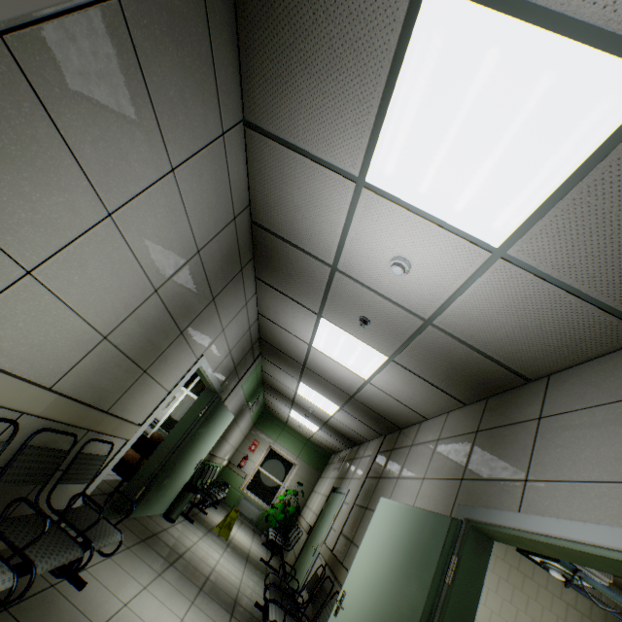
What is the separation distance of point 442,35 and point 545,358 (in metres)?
2.24

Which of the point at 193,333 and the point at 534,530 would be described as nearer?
the point at 534,530

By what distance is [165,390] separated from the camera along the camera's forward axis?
11.6 ft

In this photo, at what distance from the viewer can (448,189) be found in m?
1.83

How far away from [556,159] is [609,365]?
1.44 metres

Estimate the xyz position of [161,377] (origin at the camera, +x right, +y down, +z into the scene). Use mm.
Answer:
(-1586, 708, 3307)

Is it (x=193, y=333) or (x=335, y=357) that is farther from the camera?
(x=335, y=357)

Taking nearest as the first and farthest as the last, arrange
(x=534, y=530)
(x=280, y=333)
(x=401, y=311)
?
(x=534, y=530) < (x=401, y=311) < (x=280, y=333)

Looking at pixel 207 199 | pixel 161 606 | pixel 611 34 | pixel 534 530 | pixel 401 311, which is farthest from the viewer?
pixel 161 606

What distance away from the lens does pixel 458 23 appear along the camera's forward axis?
4.25 ft

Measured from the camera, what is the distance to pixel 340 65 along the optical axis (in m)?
1.65

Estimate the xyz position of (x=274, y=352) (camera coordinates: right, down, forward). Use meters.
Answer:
(-0.70, 0.79, 5.96)

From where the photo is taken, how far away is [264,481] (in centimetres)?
1091

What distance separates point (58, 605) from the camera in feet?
7.61

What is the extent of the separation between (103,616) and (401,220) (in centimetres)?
389

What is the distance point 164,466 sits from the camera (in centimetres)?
481

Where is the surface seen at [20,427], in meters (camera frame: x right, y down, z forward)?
(-1.86, 0.75, 2.00)

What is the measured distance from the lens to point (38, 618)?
6.93 ft

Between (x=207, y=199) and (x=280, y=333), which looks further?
(x=280, y=333)

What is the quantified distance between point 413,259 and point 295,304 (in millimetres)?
1918

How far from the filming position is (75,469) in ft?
8.60

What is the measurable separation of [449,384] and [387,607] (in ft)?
6.71

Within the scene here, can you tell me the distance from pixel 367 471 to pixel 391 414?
145 centimetres
